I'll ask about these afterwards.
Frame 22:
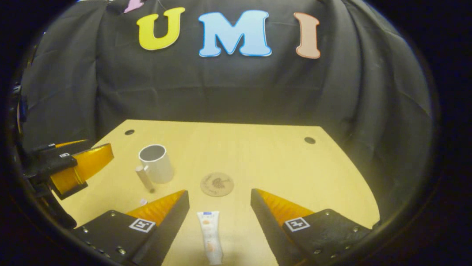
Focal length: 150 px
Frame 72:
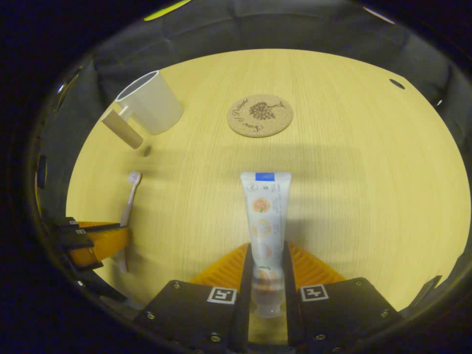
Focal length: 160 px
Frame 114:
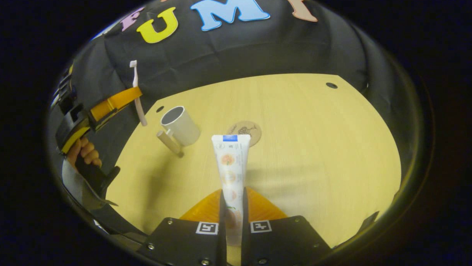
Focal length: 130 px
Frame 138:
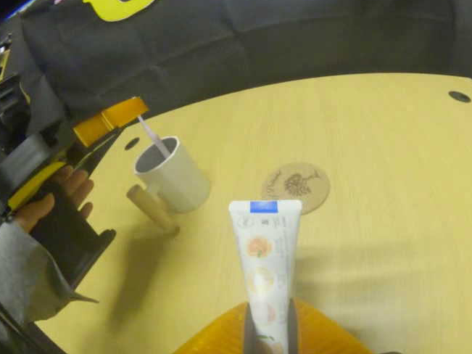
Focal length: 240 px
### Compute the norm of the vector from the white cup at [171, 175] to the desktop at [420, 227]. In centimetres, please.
33.1cm.

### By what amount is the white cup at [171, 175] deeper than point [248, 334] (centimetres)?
22.7cm.

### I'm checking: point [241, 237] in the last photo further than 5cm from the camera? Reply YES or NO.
YES.

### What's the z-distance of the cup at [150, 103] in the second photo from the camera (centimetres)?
18.6cm.

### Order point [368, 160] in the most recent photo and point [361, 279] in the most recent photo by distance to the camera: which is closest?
Point [361, 279] in the most recent photo.

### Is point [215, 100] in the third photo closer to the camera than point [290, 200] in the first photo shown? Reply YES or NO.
NO.

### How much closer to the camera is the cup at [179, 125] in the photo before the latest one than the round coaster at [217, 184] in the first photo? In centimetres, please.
8.1cm.

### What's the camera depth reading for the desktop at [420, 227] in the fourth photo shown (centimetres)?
20.2cm.

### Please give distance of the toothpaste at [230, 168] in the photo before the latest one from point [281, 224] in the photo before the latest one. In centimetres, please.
7.2cm.

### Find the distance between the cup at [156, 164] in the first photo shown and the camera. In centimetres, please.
31.4cm.

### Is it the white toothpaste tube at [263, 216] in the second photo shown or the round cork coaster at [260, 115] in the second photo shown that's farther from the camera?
The round cork coaster.

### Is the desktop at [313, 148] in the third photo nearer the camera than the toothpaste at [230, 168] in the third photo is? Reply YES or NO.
NO.

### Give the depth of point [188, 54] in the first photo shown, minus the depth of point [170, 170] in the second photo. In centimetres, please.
35.8cm.

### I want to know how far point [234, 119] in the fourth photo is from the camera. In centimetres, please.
54.5cm.

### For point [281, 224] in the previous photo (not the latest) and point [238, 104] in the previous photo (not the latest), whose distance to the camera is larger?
Point [238, 104] in the previous photo (not the latest).

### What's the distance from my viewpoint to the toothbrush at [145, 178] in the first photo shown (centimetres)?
27.7cm.

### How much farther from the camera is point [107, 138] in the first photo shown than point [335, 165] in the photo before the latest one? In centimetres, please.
30.1cm.

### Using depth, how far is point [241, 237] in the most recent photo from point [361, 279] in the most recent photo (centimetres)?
17.8cm.

